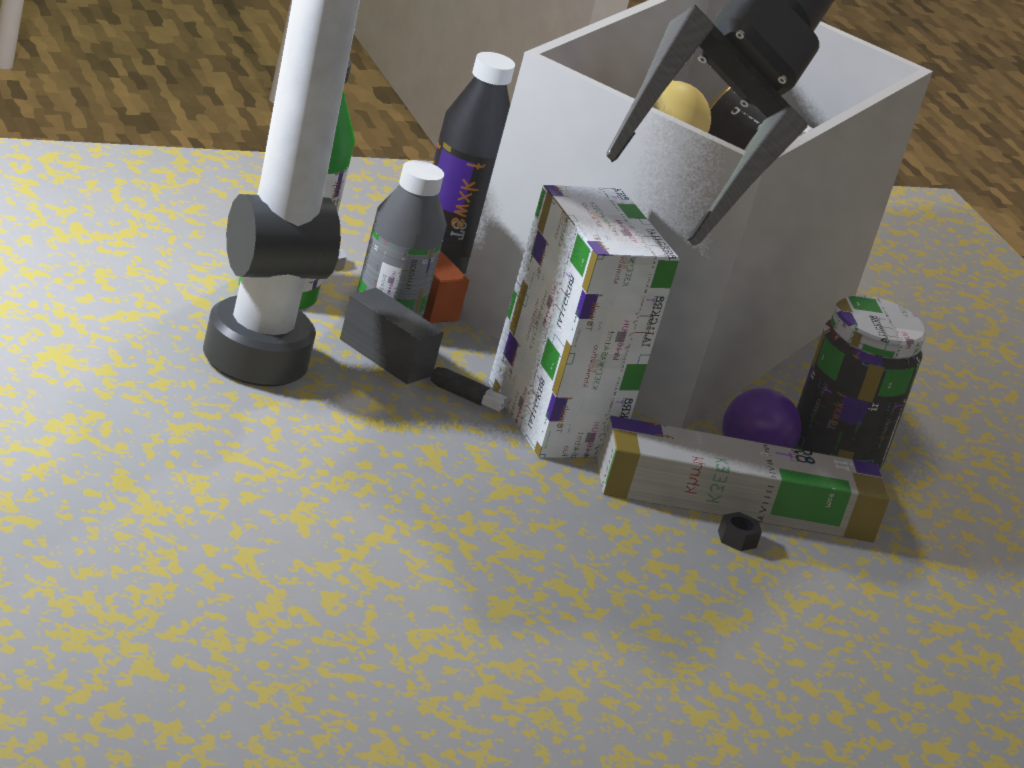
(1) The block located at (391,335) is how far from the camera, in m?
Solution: 1.98 m
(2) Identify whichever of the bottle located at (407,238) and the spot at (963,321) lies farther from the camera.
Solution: The spot at (963,321)
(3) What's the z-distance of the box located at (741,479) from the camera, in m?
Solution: 1.92 m
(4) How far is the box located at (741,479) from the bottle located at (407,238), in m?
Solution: 0.30 m
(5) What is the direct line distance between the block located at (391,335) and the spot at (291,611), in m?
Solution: 0.33 m
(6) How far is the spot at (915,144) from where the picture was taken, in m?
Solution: 4.26 m
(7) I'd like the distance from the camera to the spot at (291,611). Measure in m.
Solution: 1.71 m
